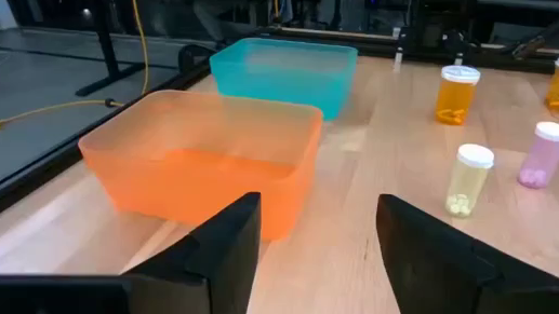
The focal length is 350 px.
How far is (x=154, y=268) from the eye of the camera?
0.063m

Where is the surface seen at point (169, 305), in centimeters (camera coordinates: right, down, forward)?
(-1.5, 2.0, 4.7)

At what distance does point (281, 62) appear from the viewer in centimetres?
55.3

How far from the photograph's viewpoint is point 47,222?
0.983ft

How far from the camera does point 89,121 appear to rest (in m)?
2.451

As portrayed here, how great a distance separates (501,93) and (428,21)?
19.5 centimetres

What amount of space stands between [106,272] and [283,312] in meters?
0.132

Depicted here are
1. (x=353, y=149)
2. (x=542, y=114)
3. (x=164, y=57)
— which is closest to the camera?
(x=353, y=149)

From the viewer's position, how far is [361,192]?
13.07 inches

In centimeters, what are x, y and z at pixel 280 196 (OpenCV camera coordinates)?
(0.1, 2.7, 23.9)

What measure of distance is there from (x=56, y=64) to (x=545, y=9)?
13.128ft

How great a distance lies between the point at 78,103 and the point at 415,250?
3099 mm

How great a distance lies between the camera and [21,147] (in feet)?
7.099

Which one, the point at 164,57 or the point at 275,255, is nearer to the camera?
the point at 275,255

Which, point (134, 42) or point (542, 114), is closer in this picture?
point (542, 114)

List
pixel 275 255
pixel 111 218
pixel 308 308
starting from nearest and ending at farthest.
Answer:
pixel 308 308, pixel 275 255, pixel 111 218

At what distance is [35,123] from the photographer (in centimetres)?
243.3

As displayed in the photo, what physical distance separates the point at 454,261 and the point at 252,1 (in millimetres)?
2274

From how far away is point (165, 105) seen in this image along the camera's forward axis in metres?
0.368

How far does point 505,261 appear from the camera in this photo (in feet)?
0.207

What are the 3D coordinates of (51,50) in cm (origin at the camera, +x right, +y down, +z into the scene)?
(-250.2, -117.6, 385.6)

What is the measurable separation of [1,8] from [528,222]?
225.07 inches

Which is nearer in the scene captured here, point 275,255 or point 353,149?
point 275,255
